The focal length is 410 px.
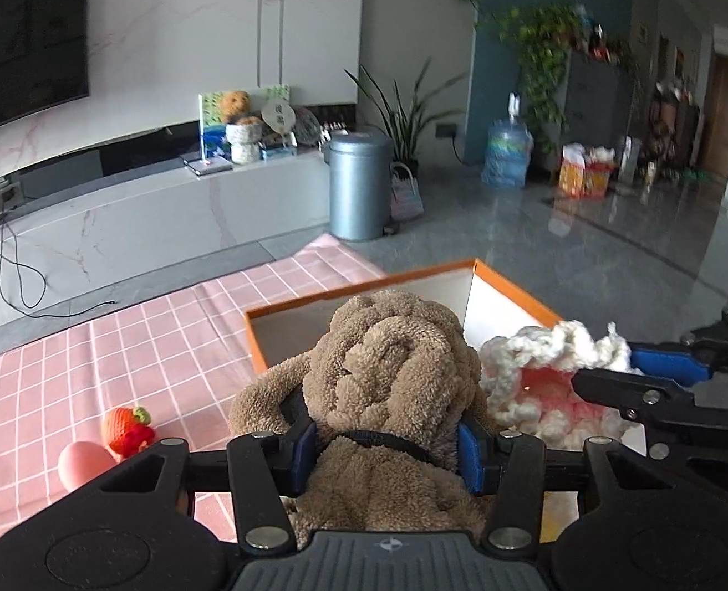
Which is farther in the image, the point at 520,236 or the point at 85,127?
the point at 520,236

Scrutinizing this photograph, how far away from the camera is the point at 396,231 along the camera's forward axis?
66.23 inches

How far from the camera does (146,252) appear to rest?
53.62 inches

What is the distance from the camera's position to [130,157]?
1390 millimetres

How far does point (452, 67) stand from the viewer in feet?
6.53

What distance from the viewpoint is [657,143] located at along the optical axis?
11.137ft

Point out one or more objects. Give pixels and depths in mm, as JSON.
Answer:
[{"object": "orange box", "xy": [510, 286], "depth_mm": 332}, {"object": "pink checked cloth", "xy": [84, 359], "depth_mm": 396}, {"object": "pink egg-shaped toy", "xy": [81, 461], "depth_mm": 237}, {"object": "brown plush dog", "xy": [388, 370], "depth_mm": 128}, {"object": "crocheted strawberry", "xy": [125, 428], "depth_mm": 281}]

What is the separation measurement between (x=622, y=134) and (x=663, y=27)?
6.655 feet

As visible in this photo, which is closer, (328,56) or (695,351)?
(695,351)

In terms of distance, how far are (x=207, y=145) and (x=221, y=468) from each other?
1696mm

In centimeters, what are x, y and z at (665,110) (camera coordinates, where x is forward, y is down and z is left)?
(338.9, -217.0, -332.8)

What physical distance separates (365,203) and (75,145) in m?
1.19

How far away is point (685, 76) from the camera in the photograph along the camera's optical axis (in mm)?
3470

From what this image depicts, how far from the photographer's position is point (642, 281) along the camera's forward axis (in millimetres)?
1420

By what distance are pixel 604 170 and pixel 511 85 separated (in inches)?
32.26

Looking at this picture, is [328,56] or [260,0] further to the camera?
[328,56]

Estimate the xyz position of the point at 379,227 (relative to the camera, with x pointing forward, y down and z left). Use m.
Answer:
(1.636, -0.273, -0.060)

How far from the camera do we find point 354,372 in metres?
0.13
